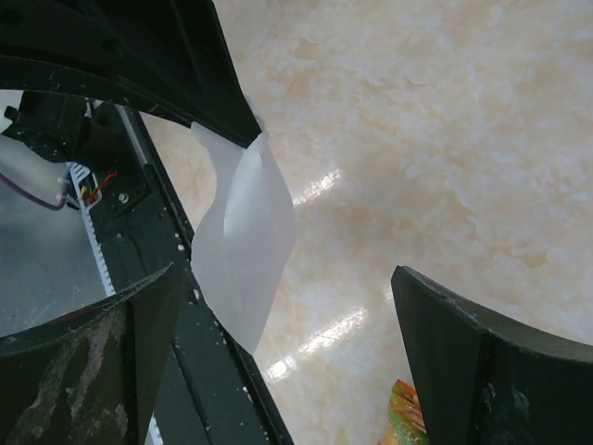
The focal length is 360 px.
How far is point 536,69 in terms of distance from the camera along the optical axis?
348 mm

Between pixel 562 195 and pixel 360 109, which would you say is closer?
pixel 562 195

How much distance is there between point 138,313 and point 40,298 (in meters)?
0.528

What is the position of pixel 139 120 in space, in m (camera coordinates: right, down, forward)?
(-0.234, -0.156, 0.538)

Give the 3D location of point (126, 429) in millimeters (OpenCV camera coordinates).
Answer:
(-47, 56, 98)

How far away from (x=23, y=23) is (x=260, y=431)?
365 mm

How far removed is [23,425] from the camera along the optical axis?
6.2cm

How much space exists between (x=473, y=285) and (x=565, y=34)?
25.7 centimetres

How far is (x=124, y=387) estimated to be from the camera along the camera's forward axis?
9.6 cm

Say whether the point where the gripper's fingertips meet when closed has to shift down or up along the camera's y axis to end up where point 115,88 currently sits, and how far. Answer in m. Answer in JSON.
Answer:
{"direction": "up", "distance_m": 0.082}

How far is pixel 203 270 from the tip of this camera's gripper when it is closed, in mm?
46

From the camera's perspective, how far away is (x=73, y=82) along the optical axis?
0.157 metres

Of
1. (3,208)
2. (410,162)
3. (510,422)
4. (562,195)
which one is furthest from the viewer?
(3,208)

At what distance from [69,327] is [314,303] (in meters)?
0.303

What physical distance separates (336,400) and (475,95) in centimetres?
33.0

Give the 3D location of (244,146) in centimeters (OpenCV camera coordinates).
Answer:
(-2.7, -4.2, 19.0)

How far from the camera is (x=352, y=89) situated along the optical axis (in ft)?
1.369

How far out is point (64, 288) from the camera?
50.3cm

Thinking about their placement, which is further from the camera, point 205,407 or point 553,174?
point 205,407

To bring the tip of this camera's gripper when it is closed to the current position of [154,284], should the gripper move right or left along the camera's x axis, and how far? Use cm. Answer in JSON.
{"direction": "left", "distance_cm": 4.3}

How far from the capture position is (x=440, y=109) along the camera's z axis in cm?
37.3

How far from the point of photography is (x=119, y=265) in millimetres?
474

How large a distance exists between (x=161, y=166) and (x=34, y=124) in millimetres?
151

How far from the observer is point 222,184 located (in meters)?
0.180

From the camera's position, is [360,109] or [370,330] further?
[360,109]

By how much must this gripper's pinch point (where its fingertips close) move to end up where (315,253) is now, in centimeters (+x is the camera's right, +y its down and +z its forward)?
(2.4, 0.9, 23.6)

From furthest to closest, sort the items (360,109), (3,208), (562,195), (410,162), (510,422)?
1. (3,208)
2. (360,109)
3. (410,162)
4. (562,195)
5. (510,422)
